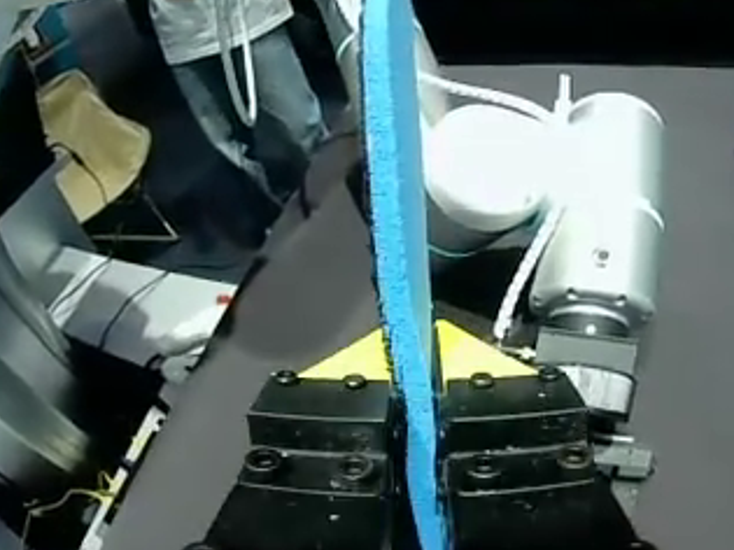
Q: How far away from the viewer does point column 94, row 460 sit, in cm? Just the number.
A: 66.8
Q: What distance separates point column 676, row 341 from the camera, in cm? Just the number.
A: 39.7
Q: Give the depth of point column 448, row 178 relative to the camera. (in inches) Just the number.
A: 13.6
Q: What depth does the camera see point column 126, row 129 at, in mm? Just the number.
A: 1707
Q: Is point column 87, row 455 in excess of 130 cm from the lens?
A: No
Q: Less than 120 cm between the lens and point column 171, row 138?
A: No
